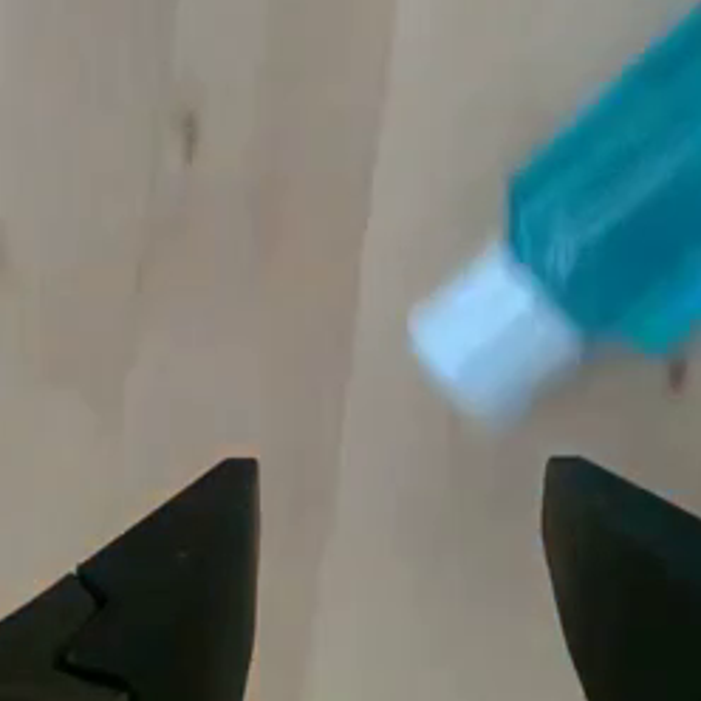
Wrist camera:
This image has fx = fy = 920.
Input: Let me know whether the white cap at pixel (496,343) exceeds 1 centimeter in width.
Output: Yes
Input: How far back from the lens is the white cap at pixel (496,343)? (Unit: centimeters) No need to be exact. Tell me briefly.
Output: The white cap at pixel (496,343) appears at a camera distance of 14 centimeters.
